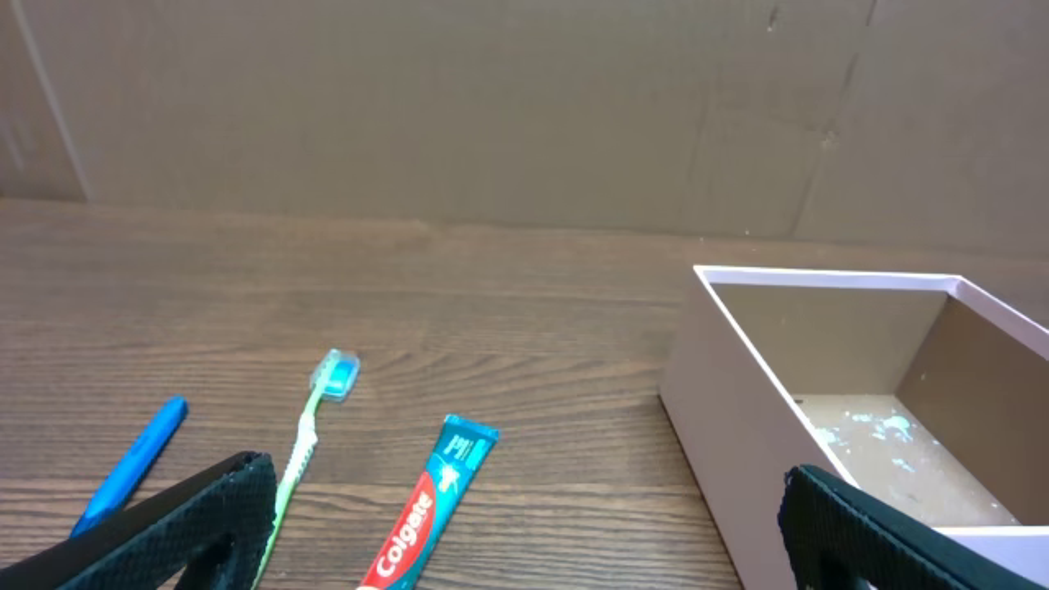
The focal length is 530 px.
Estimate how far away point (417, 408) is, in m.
0.347
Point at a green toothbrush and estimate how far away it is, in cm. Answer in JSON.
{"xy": [336, 371], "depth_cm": 35.8}
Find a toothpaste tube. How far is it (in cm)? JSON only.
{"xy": [467, 440], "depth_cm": 31.5}
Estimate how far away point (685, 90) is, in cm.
54.8
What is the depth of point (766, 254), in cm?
60.2
